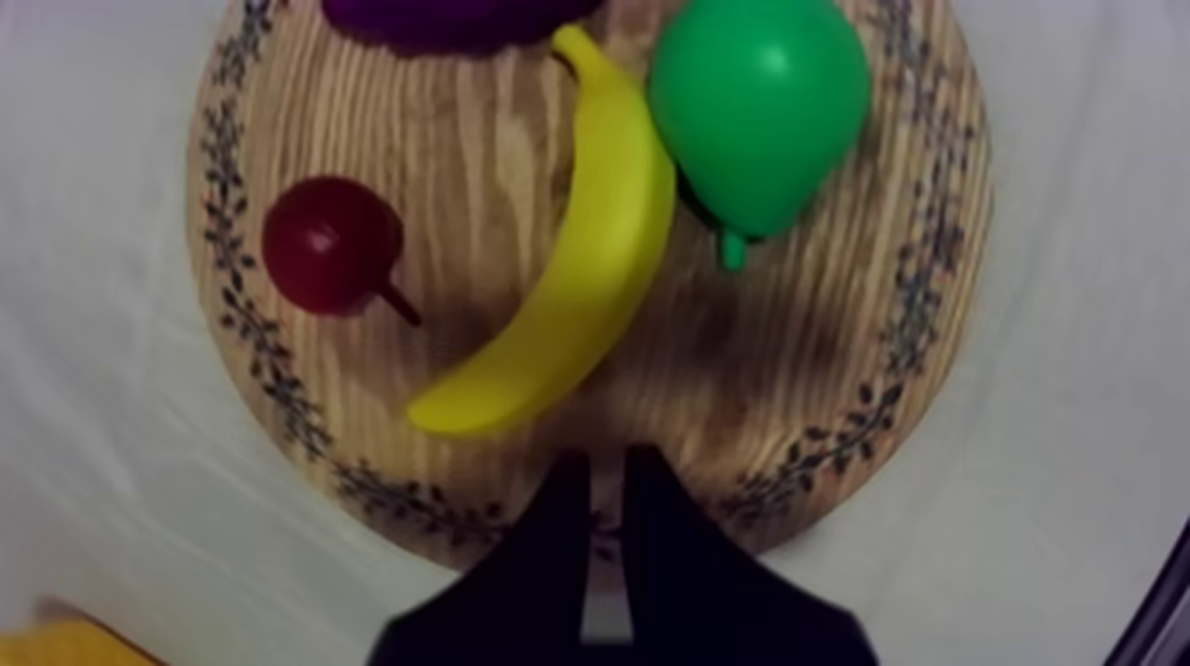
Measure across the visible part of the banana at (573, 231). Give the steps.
True size ≈ 13.1 cm
Endpoints: (496, 431), (633, 80)
Size in pixels = √((633 − 496)² + (431 − 80)²) = 377 px
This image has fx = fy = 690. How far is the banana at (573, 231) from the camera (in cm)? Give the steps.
Depth = focal length × true size ÷ size in pixels = 690 × 13.1 ÷ 377 = 24.0 cm
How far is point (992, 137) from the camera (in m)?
0.230
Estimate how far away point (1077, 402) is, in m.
0.239
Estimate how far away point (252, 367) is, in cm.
27.1
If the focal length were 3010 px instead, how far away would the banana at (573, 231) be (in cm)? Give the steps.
Depth = focal length × true size ÷ size in pixels = 3010 × 13.1 ÷ 377 = 104.6 cm
